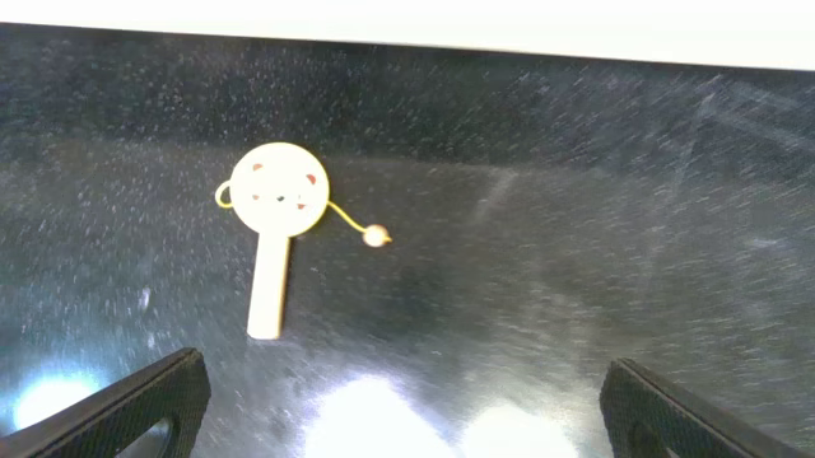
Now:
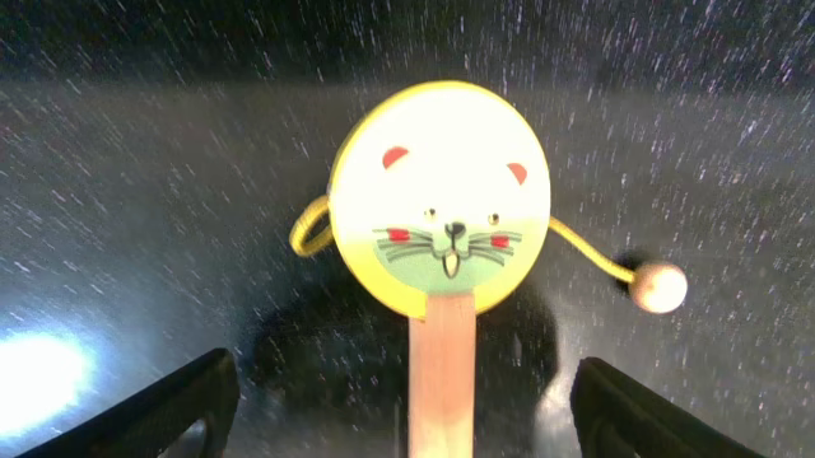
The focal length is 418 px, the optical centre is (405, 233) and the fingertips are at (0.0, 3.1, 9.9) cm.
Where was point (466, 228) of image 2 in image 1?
[285, 198]
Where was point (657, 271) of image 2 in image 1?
[371, 225]
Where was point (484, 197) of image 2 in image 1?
[295, 187]
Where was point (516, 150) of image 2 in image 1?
[310, 171]
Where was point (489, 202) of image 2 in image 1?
[297, 189]
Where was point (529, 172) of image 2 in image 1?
[316, 179]
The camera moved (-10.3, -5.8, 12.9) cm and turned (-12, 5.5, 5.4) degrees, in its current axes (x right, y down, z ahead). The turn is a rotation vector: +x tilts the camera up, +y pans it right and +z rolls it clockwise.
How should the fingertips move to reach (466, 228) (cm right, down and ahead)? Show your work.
In image 1: (285, 198)
Lens distortion: small
Without the rotation = (285, 198) rotated by (12, -5.5, -5.4) degrees = (227, 119)
Disparity in x = 227 − 466 = -239 px
Pixels from centre = 227 − 405 = -178 px
Depth = (focal length × move right − pixels from centre × move ahead) ÷ disparity = (418 × (-10.3) − (-178) × 12.9) ÷ (-239) = (-4305.4 − (-2296.2)) ÷ (-239) = -2009.2 ÷ (-239) = 8.4 cm
Right of the camera = (x − centre x) × depth ÷ focal length = (466 − 405) × 8.4 ÷ 418 = 1.2 cm
Down from the camera = (y − centre y) × depth ÷ focal length = (228 − 233) × 8.4 ÷ 418 = -0.1 cm
From the fingertips = (right, down, depth) − fingertips = (1.2, -0.1, 8.4) − (0.0, 3.1, 9.9) = (1.2, -3.2, -1.5) cm
Between the fingers? no
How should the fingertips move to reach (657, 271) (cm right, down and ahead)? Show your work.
In image 1: (371, 225)
Lens distortion: small
Without the rotation = (371, 225) rotated by (12, -5.5, -5.4) degrees = (324, 140)
Disparity in x = 324 − 657 = -333 px
Pixels from centre = 324 − 405 = -81 px
Depth = (focal length × move right − pixels from centre × move ahead) ÷ disparity = (418 × (-10.3) − (-81) × 12.9) ÷ (-333) = (-4305.4 − (-1044.9)) ÷ (-333) = -3260.5 ÷ (-333) = 9.8 cm
Right of the camera = (x − centre x) × depth ÷ focal length = (657 − 405) × 9.8 ÷ 418 = 5.9 cm
Down from the camera = (y − centre y) × depth ÷ focal length = (271 − 233) × 9.8 ÷ 418 = 0.9 cm
From the fingertips = (right, down, depth) − fingertips = (5.9, 0.9, 9.8) − (0.0, 3.1, 9.9) = (5.9, -2.2, -0.1) cm
Between the fingers? no
